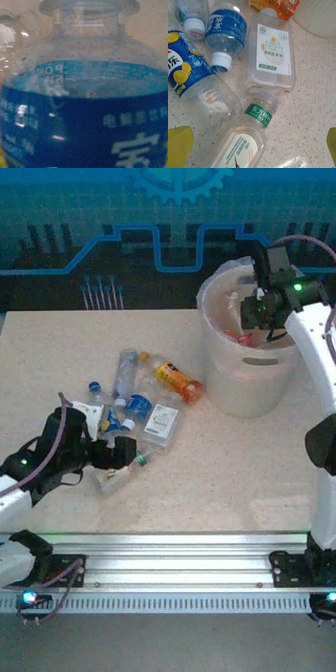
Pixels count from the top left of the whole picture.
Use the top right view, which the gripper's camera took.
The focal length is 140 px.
Input: Tell me if the square bottle located at (x=272, y=52) would slide into a 4 centimeters opening without touching the sides.
Output: nope
Input: Which is farther from the spot the photo was taken from, the blue-label bottle located at (x=224, y=33) or the Pepsi bottle located at (x=181, y=66)?
Output: blue-label bottle
Input: What is the distance between the camera and the square bottle located at (x=272, y=52)? [cm] Digits only.
Output: 22
